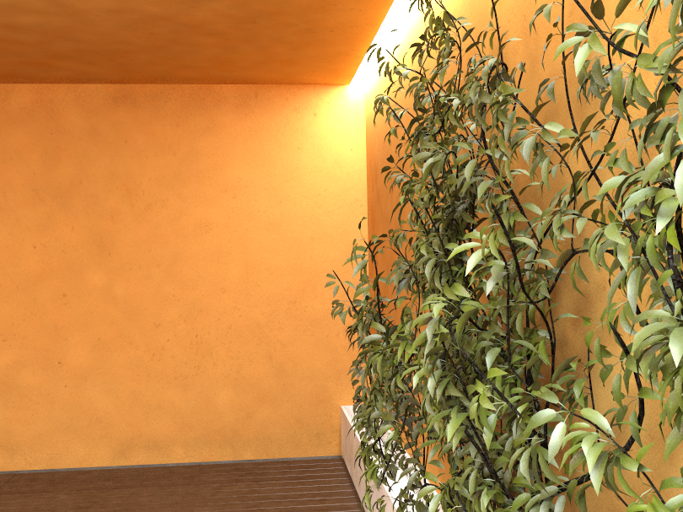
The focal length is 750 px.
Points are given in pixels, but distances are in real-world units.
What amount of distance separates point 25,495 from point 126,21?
3.25 meters

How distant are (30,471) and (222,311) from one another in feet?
6.24

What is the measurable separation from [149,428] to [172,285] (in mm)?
1143

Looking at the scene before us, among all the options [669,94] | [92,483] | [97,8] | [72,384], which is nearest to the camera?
[669,94]

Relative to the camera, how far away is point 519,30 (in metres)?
2.50

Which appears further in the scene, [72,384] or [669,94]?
[72,384]

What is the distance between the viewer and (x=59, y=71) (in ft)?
17.8

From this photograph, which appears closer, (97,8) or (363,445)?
(363,445)

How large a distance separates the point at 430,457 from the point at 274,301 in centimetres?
378

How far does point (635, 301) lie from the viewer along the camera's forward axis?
1215 mm

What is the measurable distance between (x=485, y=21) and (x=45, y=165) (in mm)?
4101

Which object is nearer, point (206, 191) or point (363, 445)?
point (363, 445)

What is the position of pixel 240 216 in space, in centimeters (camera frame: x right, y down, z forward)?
(-81, -32, 597)

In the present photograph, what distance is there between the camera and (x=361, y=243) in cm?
608

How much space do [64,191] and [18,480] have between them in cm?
219

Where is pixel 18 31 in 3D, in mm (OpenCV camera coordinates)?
(-1938, -1344, 4457)

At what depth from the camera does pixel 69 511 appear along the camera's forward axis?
479 cm

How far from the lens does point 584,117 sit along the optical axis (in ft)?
6.62

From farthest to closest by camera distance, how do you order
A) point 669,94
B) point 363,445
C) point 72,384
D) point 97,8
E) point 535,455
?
point 72,384, point 97,8, point 363,445, point 535,455, point 669,94

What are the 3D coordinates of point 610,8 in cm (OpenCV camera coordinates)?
(67, -62, 186)

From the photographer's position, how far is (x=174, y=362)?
5914mm

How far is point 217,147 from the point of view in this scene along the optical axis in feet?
19.5

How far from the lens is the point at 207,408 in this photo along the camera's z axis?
5.94 m
